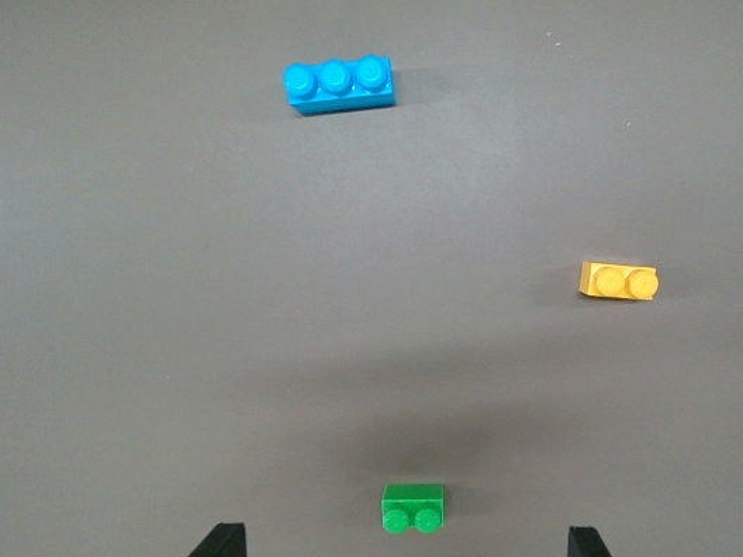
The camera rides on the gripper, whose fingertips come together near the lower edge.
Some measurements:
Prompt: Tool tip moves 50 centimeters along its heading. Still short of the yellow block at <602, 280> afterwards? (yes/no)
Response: No

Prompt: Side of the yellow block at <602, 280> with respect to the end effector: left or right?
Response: right

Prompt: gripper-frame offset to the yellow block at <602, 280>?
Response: 15.8 centimeters right, 8.0 centimeters up, 35.0 centimeters forward

